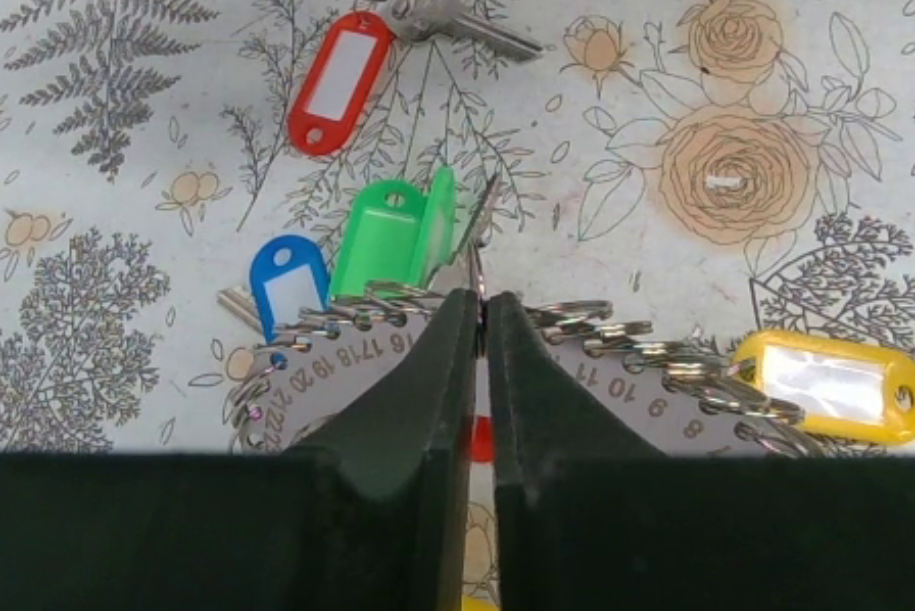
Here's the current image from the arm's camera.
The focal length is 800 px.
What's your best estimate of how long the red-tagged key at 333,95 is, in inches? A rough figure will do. 2
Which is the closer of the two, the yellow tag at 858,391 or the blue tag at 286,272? yellow tag
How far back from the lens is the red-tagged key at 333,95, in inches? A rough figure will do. 10
